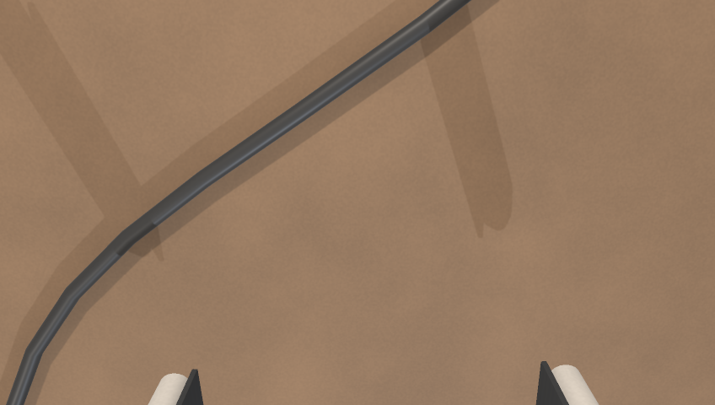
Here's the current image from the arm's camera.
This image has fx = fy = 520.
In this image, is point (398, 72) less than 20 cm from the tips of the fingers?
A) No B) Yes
B)
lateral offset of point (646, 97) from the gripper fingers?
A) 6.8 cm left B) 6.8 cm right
B)
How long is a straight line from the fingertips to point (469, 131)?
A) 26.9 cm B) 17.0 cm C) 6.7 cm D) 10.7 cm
C)
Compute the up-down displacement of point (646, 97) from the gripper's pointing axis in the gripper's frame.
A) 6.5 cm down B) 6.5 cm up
B)
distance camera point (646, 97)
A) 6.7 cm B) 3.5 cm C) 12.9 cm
C)
